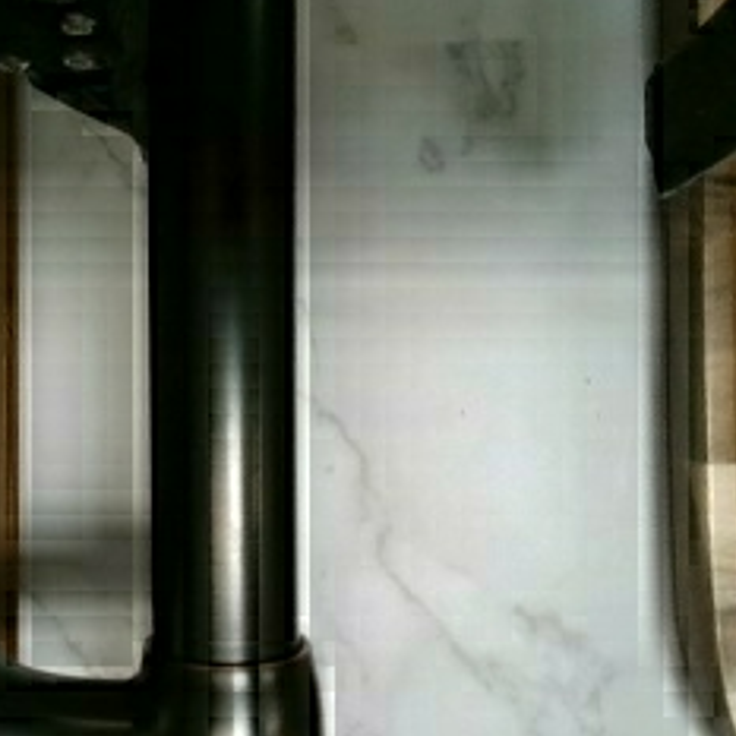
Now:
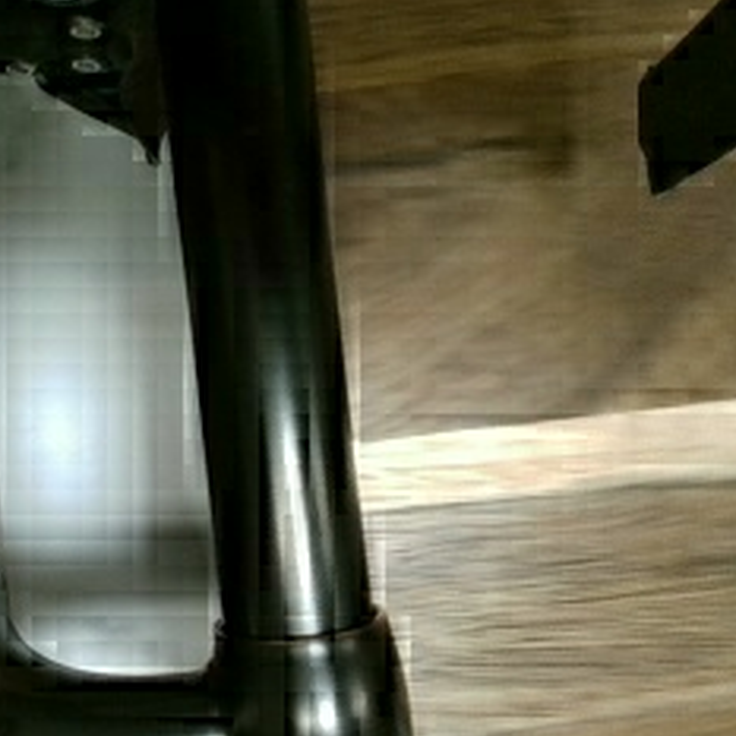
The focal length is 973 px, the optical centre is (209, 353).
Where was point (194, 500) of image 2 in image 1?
[630, 501]
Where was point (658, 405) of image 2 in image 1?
out of view
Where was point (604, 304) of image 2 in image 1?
out of view
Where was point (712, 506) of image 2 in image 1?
out of view
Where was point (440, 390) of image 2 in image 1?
out of view
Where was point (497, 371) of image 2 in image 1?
out of view
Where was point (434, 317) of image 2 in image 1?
out of view
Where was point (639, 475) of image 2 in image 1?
out of view
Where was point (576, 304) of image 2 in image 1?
out of view
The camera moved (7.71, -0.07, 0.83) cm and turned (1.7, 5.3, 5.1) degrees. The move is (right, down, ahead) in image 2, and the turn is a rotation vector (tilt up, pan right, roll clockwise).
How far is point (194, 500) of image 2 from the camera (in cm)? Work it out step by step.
In image 1: (630, 501)
Lens distortion: small
Without the rotation = (630, 501) rotated by (-1.7, -5.3, -5.1) degrees = (541, 492)
Disparity in x = 541 − 194 = 347 px
Pixels from centre = 541 − 209 = 332 px
Depth = (focal length × move right − pixels from centre × move ahead) / disparity = (973 × 7.71 − 332 × 0.83) / 347 = (7501.83 − 275.56) / 347 = 7226.27 / 347 = 20.8 cm
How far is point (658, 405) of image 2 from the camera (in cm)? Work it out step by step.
In image 1: out of view, so can't triangulate
Depth ≈ 20.4 cm
